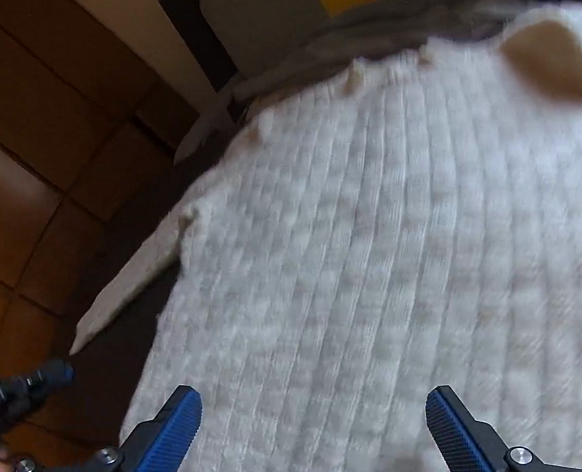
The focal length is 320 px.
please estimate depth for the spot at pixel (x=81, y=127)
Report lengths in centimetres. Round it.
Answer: 101
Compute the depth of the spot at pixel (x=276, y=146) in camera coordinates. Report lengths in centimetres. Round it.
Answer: 33
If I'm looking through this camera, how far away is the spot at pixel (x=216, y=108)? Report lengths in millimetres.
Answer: 895
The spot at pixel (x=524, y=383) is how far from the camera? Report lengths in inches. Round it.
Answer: 4
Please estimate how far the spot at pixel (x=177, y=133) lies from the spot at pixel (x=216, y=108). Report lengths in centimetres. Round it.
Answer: 54
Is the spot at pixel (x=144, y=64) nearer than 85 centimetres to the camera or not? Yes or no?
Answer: No
